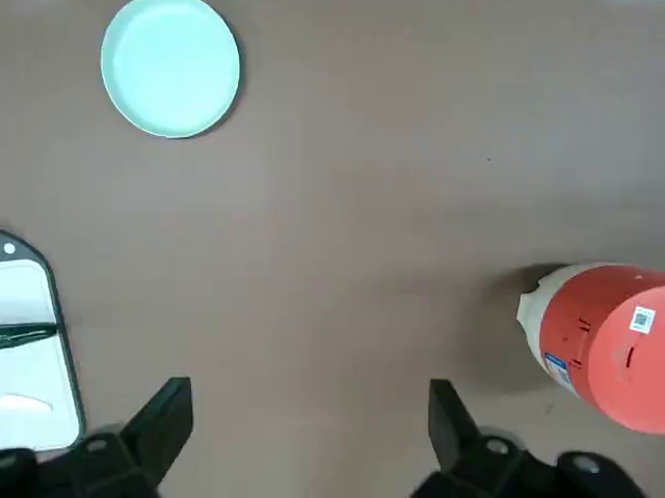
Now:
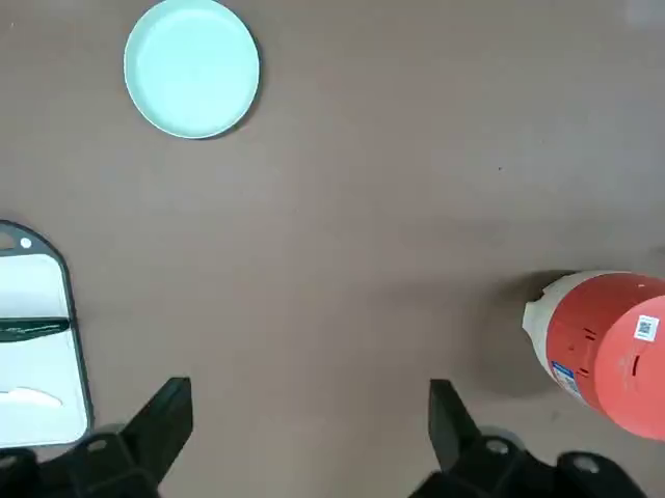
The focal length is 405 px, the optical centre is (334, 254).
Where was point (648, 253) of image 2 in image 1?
[644, 242]
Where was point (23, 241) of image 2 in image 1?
[6, 246]
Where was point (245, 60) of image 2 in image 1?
[224, 55]
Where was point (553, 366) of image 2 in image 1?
[546, 358]
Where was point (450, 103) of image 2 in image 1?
[437, 93]
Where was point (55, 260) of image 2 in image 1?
[39, 265]
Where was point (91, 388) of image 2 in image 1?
[81, 393]
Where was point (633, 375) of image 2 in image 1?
[627, 366]
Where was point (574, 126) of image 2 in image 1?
[564, 113]
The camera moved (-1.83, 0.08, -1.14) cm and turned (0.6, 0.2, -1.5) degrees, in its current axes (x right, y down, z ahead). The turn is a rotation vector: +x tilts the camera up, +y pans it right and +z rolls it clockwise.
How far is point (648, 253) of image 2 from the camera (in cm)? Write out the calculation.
Same point in image 1: (644, 242)
Lens distortion: small
With the camera's turn undone = (644, 242) rotated by (-0.6, -0.2, 1.5) degrees = (642, 254)
Disparity in x = 642 - 648 = -6 px, too small to triangulate
Depth by eye ≈ 59.0 cm
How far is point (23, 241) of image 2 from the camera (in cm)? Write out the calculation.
Same point in image 1: (6, 246)
Lens distortion: small
With the camera's turn undone = (6, 246) rotated by (-0.6, -0.2, 1.5) degrees = (4, 242)
Disparity in x = 4 - 23 = -19 px
Pixels from centre = 4 - 334 = -330 px
Depth = (focal length * move right - pixels from centre * move ahead) / disparity = (405 * (-1.83) - (-330) * (-1.14)) / (-19) = (-741.15 - 376.2) / (-19) = -1117.35 / (-19) = 58.8 cm
